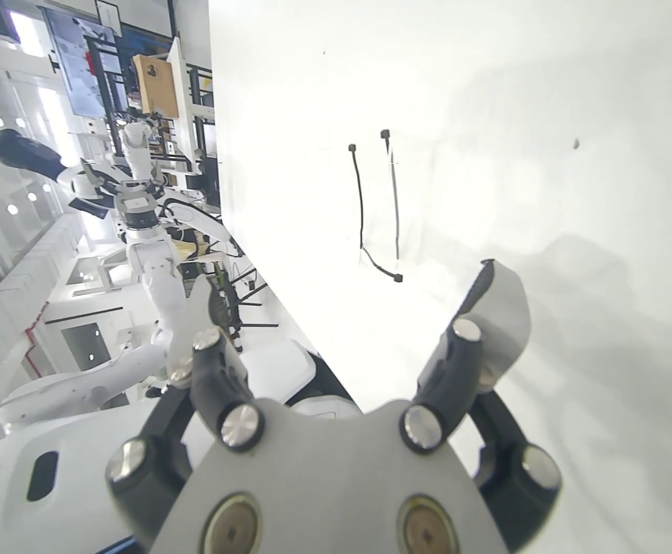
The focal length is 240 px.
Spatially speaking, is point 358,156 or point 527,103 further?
point 358,156

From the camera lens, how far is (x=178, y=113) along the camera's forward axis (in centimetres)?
164.6

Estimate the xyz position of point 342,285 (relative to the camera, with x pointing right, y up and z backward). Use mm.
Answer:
(-12, -31, -281)

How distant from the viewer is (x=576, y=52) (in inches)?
3.94

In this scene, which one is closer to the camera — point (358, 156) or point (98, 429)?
point (358, 156)

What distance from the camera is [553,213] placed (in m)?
0.11

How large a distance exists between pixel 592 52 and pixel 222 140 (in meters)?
0.73

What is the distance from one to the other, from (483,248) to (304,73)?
28.2 cm

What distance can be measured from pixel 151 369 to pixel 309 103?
750 mm

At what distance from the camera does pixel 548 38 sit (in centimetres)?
10.7

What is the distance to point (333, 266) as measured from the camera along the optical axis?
295 mm

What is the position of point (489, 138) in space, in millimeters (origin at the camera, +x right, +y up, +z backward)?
(77, 68, -132)

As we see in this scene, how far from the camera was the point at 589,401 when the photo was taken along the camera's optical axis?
0.365 ft

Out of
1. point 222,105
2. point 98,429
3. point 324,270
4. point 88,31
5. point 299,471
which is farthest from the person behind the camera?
point 88,31

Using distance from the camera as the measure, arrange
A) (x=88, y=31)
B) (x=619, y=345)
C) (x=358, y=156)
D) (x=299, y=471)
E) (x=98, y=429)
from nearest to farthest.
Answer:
(x=299, y=471)
(x=619, y=345)
(x=358, y=156)
(x=98, y=429)
(x=88, y=31)

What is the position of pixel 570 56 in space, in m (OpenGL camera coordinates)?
(0.095, 0.088, -0.102)

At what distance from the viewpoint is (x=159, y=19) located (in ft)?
11.60

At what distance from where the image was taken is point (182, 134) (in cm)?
162.8

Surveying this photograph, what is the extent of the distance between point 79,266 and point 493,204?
5571mm

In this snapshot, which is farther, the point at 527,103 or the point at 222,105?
the point at 222,105

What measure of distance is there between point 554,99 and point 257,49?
0.43 meters

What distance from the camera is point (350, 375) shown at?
28.7 cm

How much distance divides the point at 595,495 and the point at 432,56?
0.26 metres
